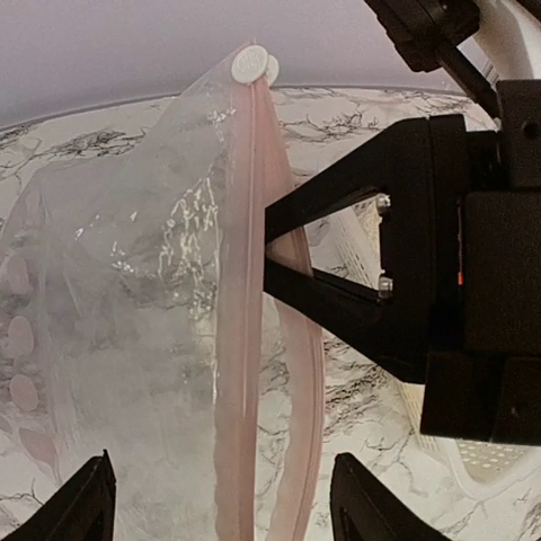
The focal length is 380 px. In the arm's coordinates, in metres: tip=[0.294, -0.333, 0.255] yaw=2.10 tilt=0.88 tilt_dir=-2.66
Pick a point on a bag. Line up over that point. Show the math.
Bag: pixel (87, 369)
Going straight down, the gripper lands at: (206, 457)
Gap right in the picture ≈ -0.115 m
Gap up in the picture ≈ 0.079 m
Picture right, in the arm's axes = (cos(yaw), sin(yaw)) = (cos(2.10), sin(2.10)) = (-0.505, 0.863)
Picture up, in the arm's axes = (-sin(yaw), cos(yaw)) = (-0.863, -0.505)
Move = gap right × picture right + gap up × picture up = -0.115 × (-0.505, 0.863) + 0.079 × (-0.863, -0.505) = (-0.010, -0.139) m
Goal = tip + move = (0.294, -0.333) + (-0.010, -0.139) = (0.284, -0.472) m
Distance to move = √((-0.010)² + (-0.139)²) = 0.139 m
Lined up already (within 0.02 m)? 0.139 ≥ 0.02, so no
